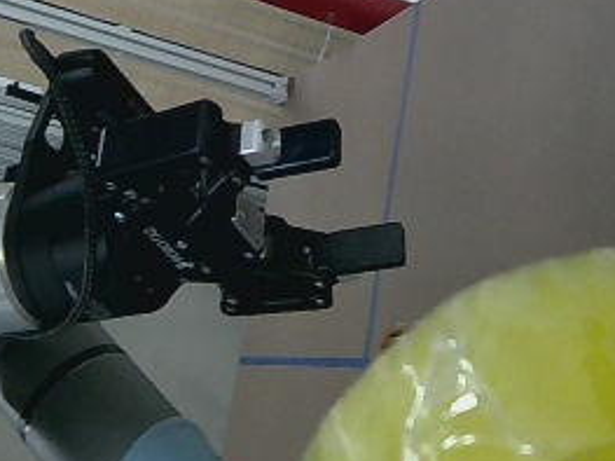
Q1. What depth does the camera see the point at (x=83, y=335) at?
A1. ~0.642 m.

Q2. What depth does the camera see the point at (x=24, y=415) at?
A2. ~0.623 m.

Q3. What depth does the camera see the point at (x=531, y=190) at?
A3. ~0.899 m.

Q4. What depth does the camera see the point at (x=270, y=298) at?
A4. ~0.521 m.

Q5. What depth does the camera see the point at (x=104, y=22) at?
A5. ~1.459 m.

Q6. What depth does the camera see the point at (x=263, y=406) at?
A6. ~1.364 m.

